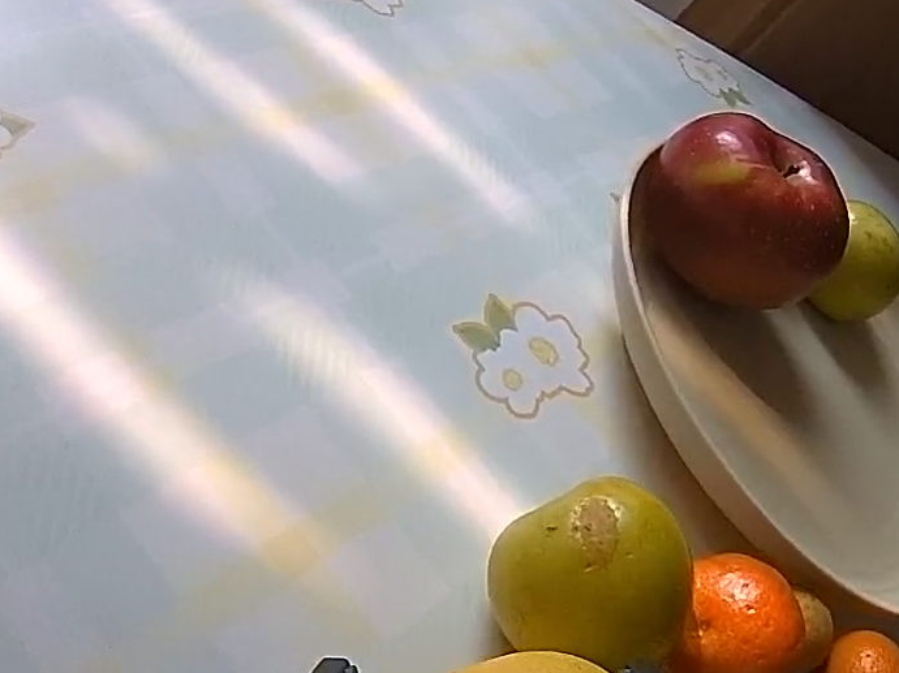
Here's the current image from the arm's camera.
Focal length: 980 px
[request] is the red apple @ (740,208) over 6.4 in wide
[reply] Nope.
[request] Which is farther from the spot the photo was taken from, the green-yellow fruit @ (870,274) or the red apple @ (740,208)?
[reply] The green-yellow fruit.
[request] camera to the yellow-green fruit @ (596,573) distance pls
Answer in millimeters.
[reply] 200 mm.
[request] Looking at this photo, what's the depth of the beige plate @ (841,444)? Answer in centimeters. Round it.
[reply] 34 cm.
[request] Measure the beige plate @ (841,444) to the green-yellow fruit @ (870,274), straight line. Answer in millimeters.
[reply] 70 mm.
